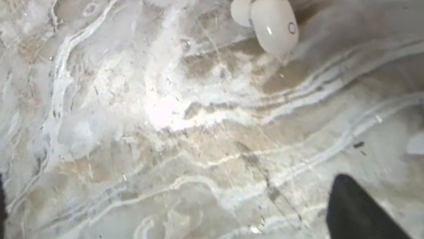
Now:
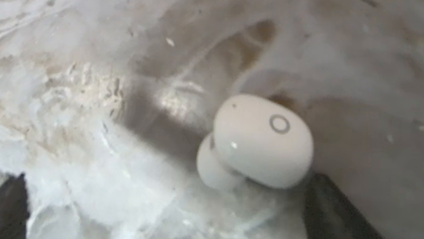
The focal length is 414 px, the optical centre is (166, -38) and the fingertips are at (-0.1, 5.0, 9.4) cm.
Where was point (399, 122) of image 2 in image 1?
out of view
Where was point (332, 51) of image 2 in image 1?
out of view
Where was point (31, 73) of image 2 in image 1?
out of view
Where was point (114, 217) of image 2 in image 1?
[167, 1]
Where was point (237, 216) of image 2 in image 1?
out of view
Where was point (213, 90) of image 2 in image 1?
out of view
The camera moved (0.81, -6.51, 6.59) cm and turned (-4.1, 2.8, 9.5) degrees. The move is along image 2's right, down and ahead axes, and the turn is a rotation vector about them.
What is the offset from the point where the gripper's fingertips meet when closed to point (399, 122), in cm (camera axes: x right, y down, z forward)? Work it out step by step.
Match in image 1: out of view, so can't triangulate
Estimated depth ≈ 8.8 cm
Right of the camera ≈ 5.0 cm
Down from the camera ≈ 3.2 cm
From the fingertips = (right, down, depth) − fingertips = (5.0, 3.2, 8.8) − (-0.1, 5.0, 9.4) = (5.1, -1.8, -0.6) cm
Would closing now pinch that exact spot? no
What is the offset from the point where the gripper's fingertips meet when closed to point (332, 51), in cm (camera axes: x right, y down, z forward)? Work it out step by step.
Match in image 1: out of view, so can't triangulate
Estimated depth ≈ 9.2 cm
Right of the camera ≈ 3.7 cm
Down from the camera ≈ 1.8 cm
From the fingertips = (right, down, depth) − fingertips = (3.7, 1.8, 9.2) − (-0.1, 5.0, 9.4) = (3.8, -3.2, -0.2) cm
Would closing now pinch that exact spot? no
